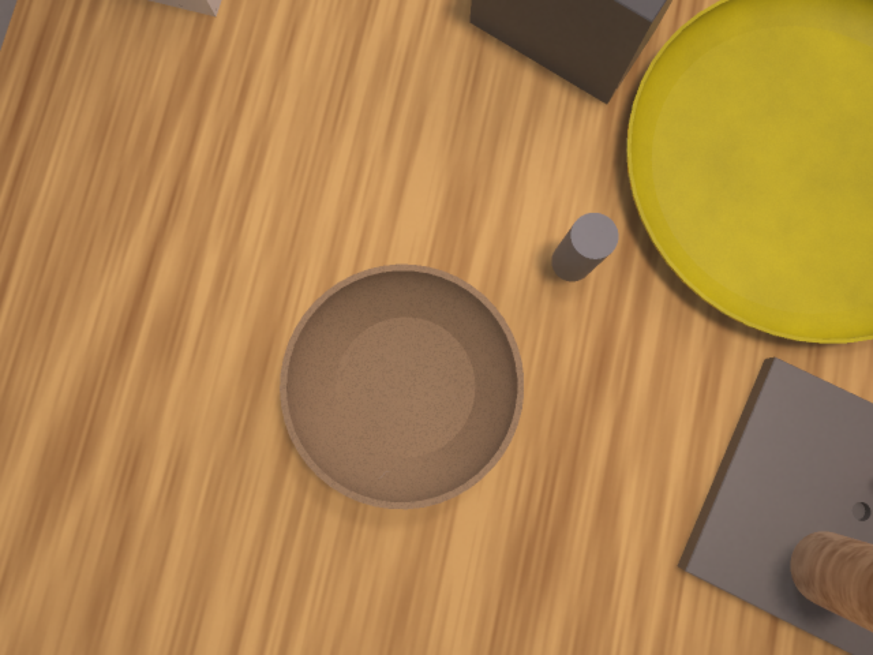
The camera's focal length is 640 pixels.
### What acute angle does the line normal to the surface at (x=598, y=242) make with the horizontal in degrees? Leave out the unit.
90

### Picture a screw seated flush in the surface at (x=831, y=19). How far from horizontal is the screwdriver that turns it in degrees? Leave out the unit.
65

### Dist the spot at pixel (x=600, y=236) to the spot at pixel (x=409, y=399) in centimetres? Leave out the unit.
11.5

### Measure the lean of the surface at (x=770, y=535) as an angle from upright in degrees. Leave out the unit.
90

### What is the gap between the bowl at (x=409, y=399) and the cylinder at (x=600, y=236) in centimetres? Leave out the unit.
4.1

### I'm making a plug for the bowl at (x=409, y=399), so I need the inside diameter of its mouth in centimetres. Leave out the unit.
10.1

